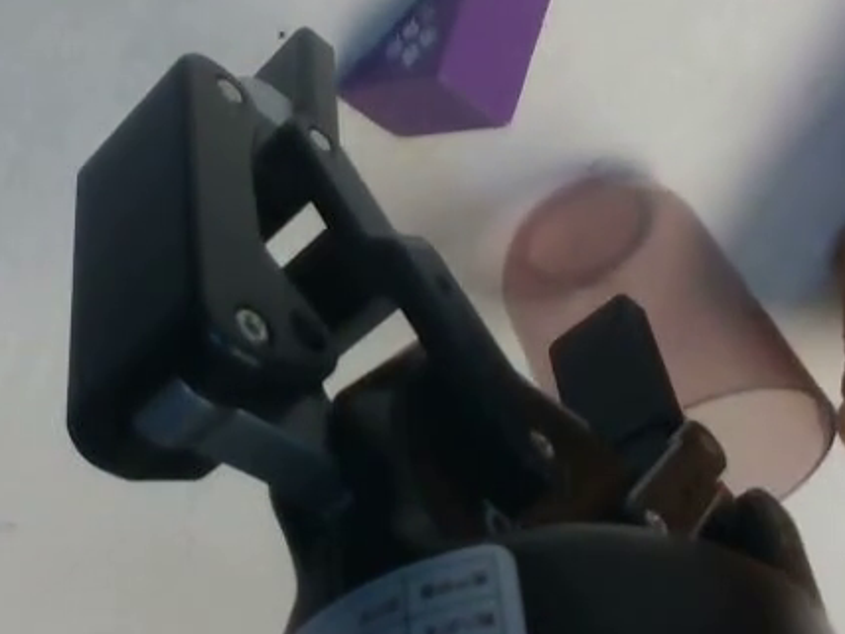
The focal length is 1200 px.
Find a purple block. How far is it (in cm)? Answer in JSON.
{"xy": [445, 70], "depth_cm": 30.2}
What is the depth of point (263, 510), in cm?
47.2
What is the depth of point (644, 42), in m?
0.343
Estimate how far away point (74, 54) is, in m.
0.312
